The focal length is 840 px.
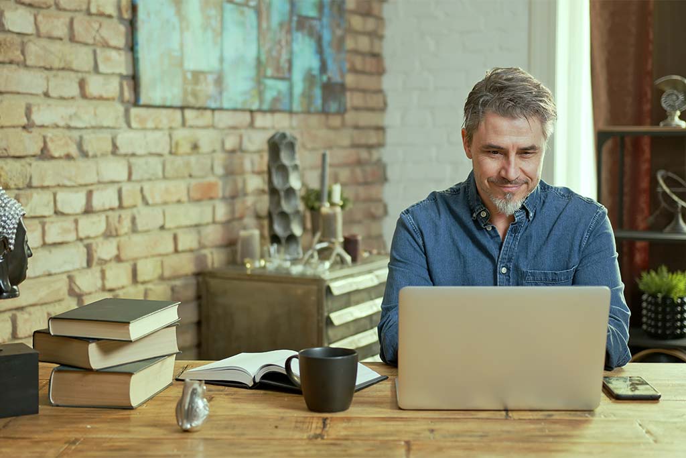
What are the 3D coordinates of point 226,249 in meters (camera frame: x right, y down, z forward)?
(-0.45, 0.08, 3.25)

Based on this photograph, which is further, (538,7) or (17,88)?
(538,7)

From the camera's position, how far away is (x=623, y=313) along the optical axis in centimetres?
173

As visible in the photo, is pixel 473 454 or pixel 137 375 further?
pixel 137 375

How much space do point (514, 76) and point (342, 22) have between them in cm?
206

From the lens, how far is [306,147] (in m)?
3.65

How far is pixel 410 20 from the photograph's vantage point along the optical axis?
13.4 ft

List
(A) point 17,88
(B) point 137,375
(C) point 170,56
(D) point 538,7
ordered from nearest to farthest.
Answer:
(B) point 137,375
(A) point 17,88
(C) point 170,56
(D) point 538,7

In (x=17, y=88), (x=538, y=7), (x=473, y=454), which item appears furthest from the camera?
(x=538, y=7)

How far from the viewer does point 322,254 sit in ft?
10.6

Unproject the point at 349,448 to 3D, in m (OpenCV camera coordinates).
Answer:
(0.01, 0.33, 1.25)

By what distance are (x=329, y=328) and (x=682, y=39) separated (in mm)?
1945

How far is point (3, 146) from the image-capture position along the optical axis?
2373mm

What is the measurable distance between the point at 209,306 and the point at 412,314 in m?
1.85

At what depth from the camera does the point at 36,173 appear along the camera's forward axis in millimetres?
2482

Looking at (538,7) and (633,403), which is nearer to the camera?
(633,403)

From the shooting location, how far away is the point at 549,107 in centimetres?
187

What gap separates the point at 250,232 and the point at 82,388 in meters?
1.72

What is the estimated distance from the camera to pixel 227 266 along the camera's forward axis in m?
3.19

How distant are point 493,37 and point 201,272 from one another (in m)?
1.82

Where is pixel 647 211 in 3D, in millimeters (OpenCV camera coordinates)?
(1307, -75, 3605)

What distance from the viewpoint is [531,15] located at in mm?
3840

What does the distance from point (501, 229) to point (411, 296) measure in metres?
0.70
